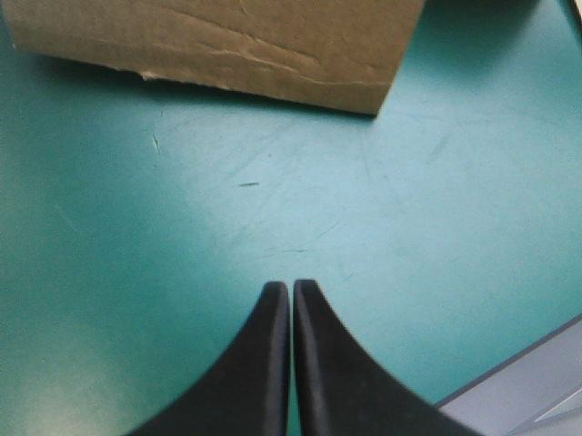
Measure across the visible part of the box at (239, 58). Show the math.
Actual size ≈ 15.2 cm
Opposite edges: (65, 58), (402, 58)
Size in the image = 402 - 65 = 337 px
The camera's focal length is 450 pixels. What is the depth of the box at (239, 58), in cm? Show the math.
Distance = focal length · actual size / size in the image = 450 · 15.2 / 337 = 20.3 cm
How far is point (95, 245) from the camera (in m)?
0.204
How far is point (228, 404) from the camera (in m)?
0.065
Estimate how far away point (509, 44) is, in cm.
24.2
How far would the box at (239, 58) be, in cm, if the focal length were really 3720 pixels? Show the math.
Distance = focal length · actual size / size in the image = 3720 · 15.2 / 337 = 167.8 cm
